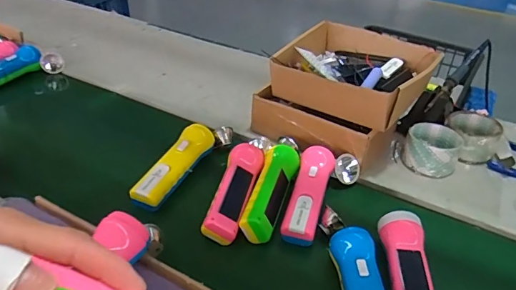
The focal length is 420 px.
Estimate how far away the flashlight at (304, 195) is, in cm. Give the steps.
Endpoints: (322, 146), (294, 244)
True size ≈ 14.0 cm
Size in pixels = √((322 - 294)² + (244 - 146)²) = 102 px
Distance = focal length × true size / size in pixels = 420 × 14.0 / 102 = 57.6 cm
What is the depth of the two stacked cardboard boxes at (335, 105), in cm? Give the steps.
Endpoints: (270, 58), (410, 106)
True size ≈ 25.2 cm
Size in pixels = √((410 - 270)² + (106 - 58)²) = 148 px
Distance = focal length × true size / size in pixels = 420 × 25.2 / 148 = 71.5 cm
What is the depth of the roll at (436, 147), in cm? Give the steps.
Endpoints: (403, 142), (457, 159)
True size ≈ 9.0 cm
Size in pixels = √((457 - 403)² + (159 - 142)²) = 57 px
Distance = focal length × true size / size in pixels = 420 × 9.0 / 57 = 66.3 cm
